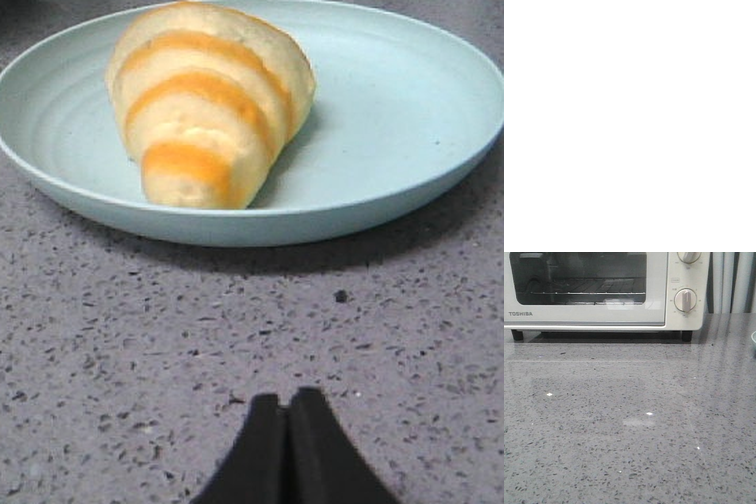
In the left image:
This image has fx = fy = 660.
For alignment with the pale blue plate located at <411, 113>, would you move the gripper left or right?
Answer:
Looks like right.
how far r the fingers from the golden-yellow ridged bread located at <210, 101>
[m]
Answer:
About 0.138 m straight-line.
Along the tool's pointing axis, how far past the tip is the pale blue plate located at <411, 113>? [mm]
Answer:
About 197 mm along the axis.
